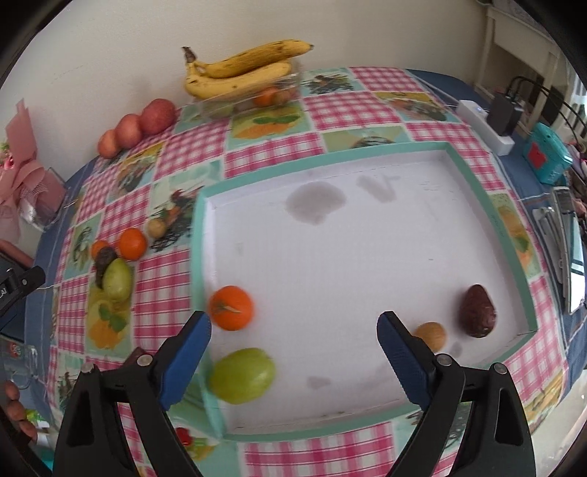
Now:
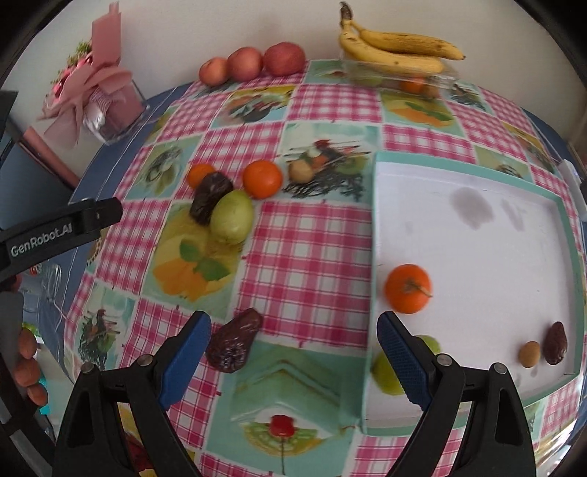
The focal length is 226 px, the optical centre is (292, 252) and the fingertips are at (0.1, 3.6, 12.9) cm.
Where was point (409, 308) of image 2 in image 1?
[230, 326]
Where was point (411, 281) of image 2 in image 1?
[218, 303]
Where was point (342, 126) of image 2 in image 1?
[191, 171]
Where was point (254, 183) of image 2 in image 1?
[124, 250]
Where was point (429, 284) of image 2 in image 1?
[247, 300]
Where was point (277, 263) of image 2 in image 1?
[151, 308]
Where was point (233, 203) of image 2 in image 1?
[112, 271]
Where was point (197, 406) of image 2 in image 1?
[130, 428]
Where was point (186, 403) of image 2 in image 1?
[124, 427]
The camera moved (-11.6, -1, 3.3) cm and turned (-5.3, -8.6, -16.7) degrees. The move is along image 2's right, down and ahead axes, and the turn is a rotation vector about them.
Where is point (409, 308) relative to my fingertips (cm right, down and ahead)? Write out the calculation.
Match in image 1: (230, 326)
Lens distortion: too large to triangulate
Depth ≈ 13.6 cm
Right of the camera ≈ 8.0 cm
Down from the camera ≈ 3.8 cm
From the fingertips = (right, down, depth) - fingertips = (8.0, 3.8, 13.6) - (0.1, 3.6, 12.9) = (7.9, 0.2, 0.7) cm
Is that point where the fingertips would close? no
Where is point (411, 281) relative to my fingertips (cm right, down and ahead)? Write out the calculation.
Match in image 1: (218, 303)
Lens distortion: too large to triangulate
Depth ≈ 13.5 cm
Right of the camera ≈ 7.9 cm
Down from the camera ≈ 2.0 cm
From the fingertips = (right, down, depth) - fingertips = (7.9, 2.0, 13.5) - (0.1, 3.6, 12.9) = (7.8, -1.6, 0.6) cm
Is that point where the fingertips would close? no
